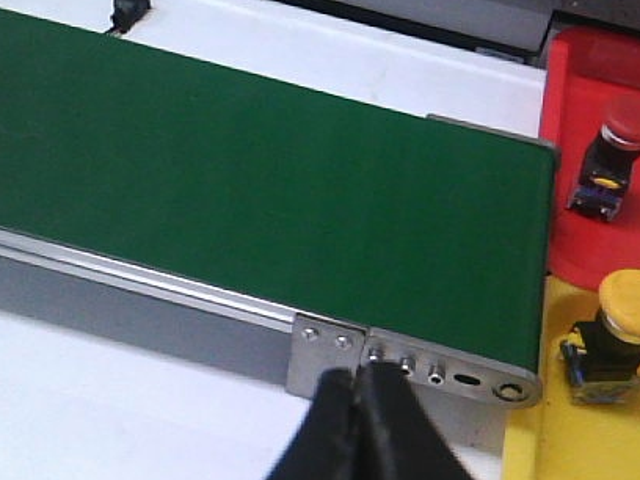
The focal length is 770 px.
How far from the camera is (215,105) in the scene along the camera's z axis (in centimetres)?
42.6

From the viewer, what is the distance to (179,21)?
0.591 metres

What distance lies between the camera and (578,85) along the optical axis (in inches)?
22.77

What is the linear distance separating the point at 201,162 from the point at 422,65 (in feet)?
0.815

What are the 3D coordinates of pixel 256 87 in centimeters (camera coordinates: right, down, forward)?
(-3.6, -8.7, 43.8)

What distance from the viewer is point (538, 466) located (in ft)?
1.249

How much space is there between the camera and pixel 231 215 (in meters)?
0.378

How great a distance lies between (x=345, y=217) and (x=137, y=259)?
102 mm

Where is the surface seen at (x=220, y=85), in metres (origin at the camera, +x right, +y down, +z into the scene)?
(-0.056, -0.087, 0.436)

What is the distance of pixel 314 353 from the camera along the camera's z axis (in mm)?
364

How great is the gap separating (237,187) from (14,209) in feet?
0.339

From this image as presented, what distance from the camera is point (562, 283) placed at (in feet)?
1.376

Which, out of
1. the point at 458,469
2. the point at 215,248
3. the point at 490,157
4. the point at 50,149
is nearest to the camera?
the point at 458,469

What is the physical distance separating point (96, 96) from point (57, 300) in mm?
111

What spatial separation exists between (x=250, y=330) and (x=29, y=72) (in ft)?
0.629

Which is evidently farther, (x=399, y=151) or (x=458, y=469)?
(x=399, y=151)

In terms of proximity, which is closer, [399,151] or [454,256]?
[454,256]

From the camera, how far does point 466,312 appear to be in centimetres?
35.4

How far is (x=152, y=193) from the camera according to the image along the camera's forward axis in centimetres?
38.3

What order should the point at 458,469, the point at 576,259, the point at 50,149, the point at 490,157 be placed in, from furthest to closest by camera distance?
the point at 576,259, the point at 490,157, the point at 50,149, the point at 458,469

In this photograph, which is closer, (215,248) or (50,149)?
(215,248)

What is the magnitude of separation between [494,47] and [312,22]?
14.5 cm

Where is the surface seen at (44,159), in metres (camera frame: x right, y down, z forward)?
(-0.136, -0.040, 0.391)
